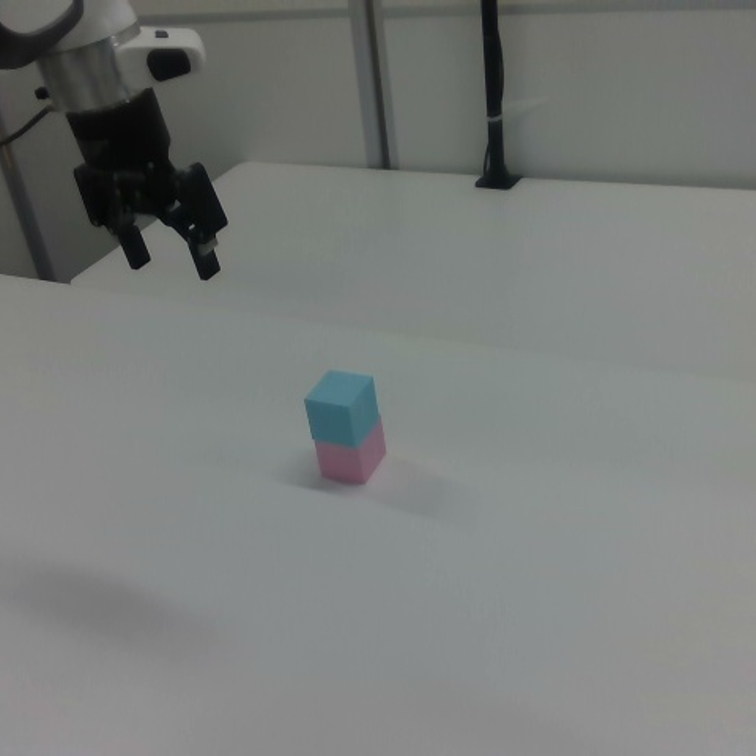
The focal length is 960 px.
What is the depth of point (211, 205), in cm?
81.4
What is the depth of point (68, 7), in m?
0.684
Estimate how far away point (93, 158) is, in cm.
79.1
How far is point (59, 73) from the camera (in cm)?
74.2
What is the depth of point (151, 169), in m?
0.804
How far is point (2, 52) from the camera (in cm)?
65.8
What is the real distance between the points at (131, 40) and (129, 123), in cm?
6.4
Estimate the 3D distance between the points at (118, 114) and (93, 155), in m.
0.042
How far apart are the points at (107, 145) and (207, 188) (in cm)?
8.6
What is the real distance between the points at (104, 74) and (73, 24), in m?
0.047
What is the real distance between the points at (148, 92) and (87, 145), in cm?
7.0
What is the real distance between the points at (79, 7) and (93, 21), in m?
0.025
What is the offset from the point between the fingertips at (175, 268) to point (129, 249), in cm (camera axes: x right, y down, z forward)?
-4.4, -1.9, 0.9
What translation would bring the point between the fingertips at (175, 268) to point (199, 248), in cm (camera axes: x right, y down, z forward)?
3.0, -1.2, -5.0
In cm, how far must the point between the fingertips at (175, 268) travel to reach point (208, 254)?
6.1
